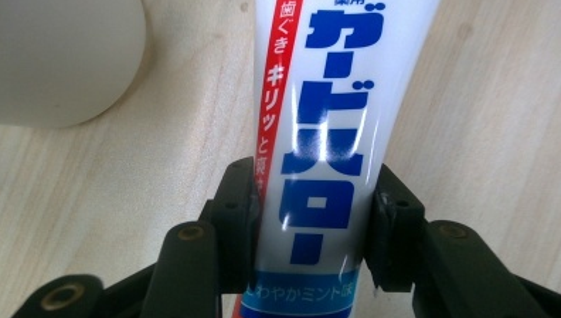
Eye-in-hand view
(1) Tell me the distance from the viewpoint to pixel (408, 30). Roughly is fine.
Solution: Pixel (408, 30) sits about 0.07 meters away.
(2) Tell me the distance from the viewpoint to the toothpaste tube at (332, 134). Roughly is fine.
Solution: The toothpaste tube at (332, 134) sits about 0.07 meters away.
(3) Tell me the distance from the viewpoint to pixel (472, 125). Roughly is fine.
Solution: Pixel (472, 125) sits about 0.12 meters away.
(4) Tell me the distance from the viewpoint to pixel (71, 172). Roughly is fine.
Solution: Pixel (71, 172) sits about 0.12 meters away.
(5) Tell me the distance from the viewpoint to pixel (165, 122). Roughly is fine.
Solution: Pixel (165, 122) sits about 0.12 meters away.
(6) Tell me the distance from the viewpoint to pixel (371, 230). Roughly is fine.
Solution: Pixel (371, 230) sits about 0.08 meters away.
